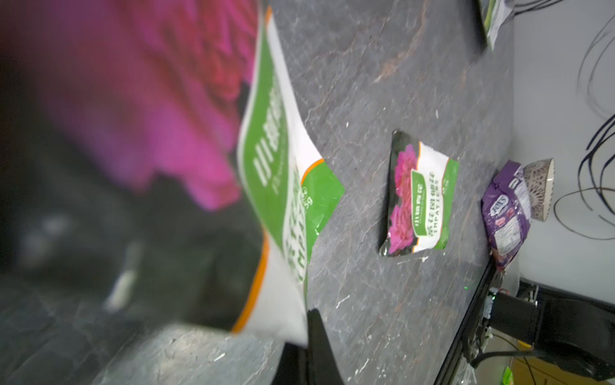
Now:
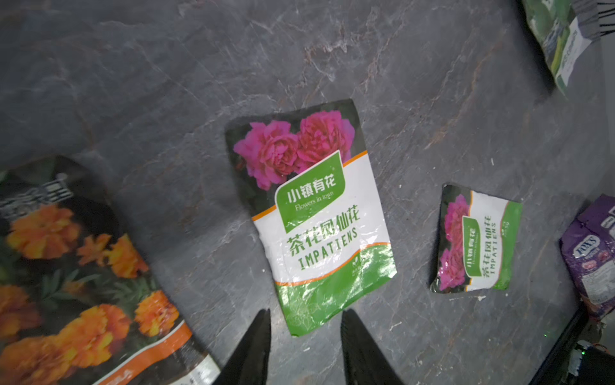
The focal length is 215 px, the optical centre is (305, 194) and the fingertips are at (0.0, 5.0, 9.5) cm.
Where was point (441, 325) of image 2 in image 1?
[390, 292]
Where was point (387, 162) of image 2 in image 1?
[330, 88]
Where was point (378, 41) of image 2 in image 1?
out of view
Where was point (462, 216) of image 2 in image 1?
[411, 169]
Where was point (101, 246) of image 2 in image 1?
out of view
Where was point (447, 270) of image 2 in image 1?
[397, 230]
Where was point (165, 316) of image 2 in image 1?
out of view
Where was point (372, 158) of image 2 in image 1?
[310, 77]
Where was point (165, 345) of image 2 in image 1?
out of view
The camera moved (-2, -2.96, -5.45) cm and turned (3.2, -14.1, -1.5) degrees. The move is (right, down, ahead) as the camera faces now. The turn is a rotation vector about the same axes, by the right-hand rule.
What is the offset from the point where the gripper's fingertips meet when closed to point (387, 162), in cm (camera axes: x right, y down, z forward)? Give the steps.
Same point in image 1: (330, 88)
Lens distortion: small
With the camera's turn undone = (330, 88) rotated by (-3.2, 14.1, 1.5) degrees = (388, 98)
Parallax in y = 98 − 162 = -64 px
Pixels from centre = 98 − 194 = -96 px
Depth = (focal length × move down − pixels from centre × move ahead) ÷ parallax = (215 × (-2.96) − (-96) × (-5.45)) ÷ (-64) = (-636.4 − 523.2) ÷ (-64) = -1159.6 ÷ (-64) = 18.1 cm
Right of the camera ≈ 6.9 cm
Down from the camera ≈ -2.5 cm
Offset = (right, down, depth) − fingertips = (6.9, -2.5, 18.1) − (0.0, 5.0, 9.5) = (6.9, -7.5, 8.6) cm
Between the fingers? no
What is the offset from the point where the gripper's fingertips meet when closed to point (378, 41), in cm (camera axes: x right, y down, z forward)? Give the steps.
Same point in image 1: out of view, so can't triangulate
Depth by eye ≈ 17.8 cm
Right of the camera ≈ 6.1 cm
Down from the camera ≈ -11.9 cm
Offset = (right, down, depth) − fingertips = (6.1, -11.9, 17.8) − (0.0, 5.0, 9.5) = (6.1, -16.9, 8.3) cm
Between the fingers? no
